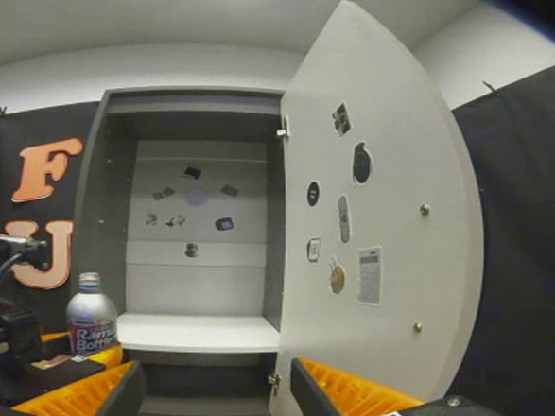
Tell me the distance from the viewpoint to the open door at (374, 214). Report lengths in centimetres. -> 26 centimeters
Tell me the distance from the viewpoint to the spot at (44, 411). Report lengths in centimetres. -> 6 centimeters
Tell me the distance from the viewpoint to the spot at (421, 57). Report lengths in centimetres. -> 141 centimeters
Tell me the distance from the viewpoint to the spot at (385, 133). Report lengths in centimetres. -> 25 centimeters
Tell me the distance from the viewpoint to the spot at (319, 271). Report lengths in centimetres. -> 38 centimeters
Tell me the distance from the viewpoint to the spot at (266, 146). Report lengths in centimetres. -> 97 centimeters
For the log: distance between the open door at (374, 214) and the spot at (421, 57) in centimetres? -> 173 centimeters
Is the separation between the spot at (89, 162) and the camera under 20 centimeters? True or false? -> False
